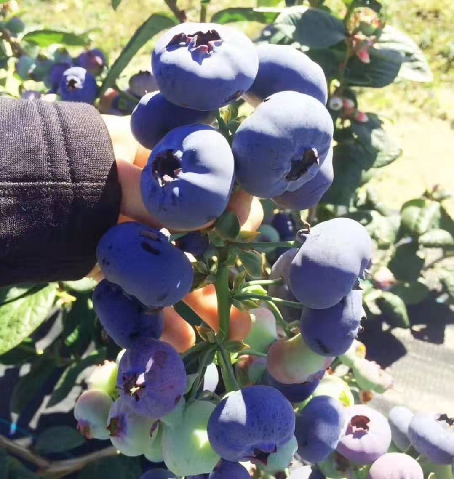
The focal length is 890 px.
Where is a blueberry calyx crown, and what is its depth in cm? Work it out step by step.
Pixel: (197, 41)
Opposite edges: (167, 43), (222, 41)
Size in the image = √((222 - 167)² + (43 - 41)²) = 55 px
Real size ≈ 1.3 cm
Distance = focal length · real size / size in the image = 890 · 1.3 / 55 = 21.0 cm
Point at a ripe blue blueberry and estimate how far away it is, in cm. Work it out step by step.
Pixel: (204, 65)
Opposite edges: (151, 65), (257, 64)
Size in the image = √((257 - 151)² + (65 - 64)²) = 106 px
Real size ≈ 2.4 cm
Distance = focal length · real size / size in the image = 890 · 2.4 / 106 = 20.2 cm
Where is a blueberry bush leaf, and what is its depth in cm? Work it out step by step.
Pixel: (137, 44)
Opposite edges: (100, 94), (166, 12)
Size in the image = √((166 - 100)² + (94 - 12)²) = 105 px
Real size ≈ 4.3 cm
Distance = focal length · real size / size in the image = 890 · 4.3 / 105 = 36.4 cm
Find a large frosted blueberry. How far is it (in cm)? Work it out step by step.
Pixel: (281, 144)
Opposite edges: (245, 190), (316, 100)
Size in the image = √((316 - 245)² + (190 - 100)²) = 115 px
Real size ≈ 2.6 cm
Distance = focal length · real size / size in the image = 890 · 2.6 / 115 = 20.1 cm
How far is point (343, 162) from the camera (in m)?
0.43
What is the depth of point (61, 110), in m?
0.26
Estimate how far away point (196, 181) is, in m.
0.20
